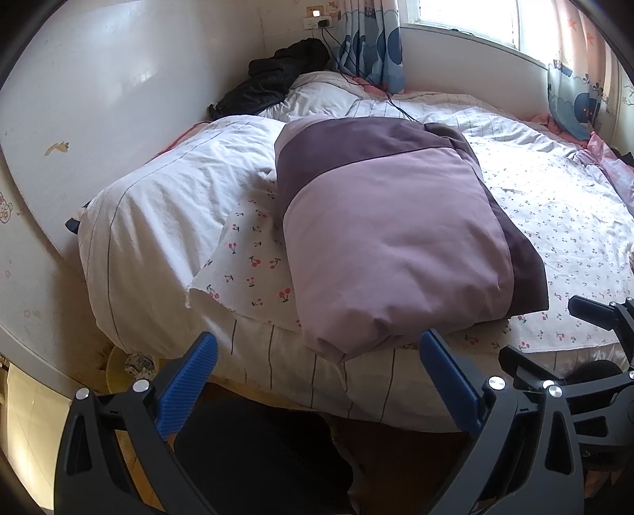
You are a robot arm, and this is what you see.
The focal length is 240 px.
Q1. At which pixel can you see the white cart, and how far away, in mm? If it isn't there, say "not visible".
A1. not visible

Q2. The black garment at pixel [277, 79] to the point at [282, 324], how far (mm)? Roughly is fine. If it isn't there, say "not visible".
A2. 851 millimetres

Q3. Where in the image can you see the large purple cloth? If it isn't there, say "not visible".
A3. [396, 238]

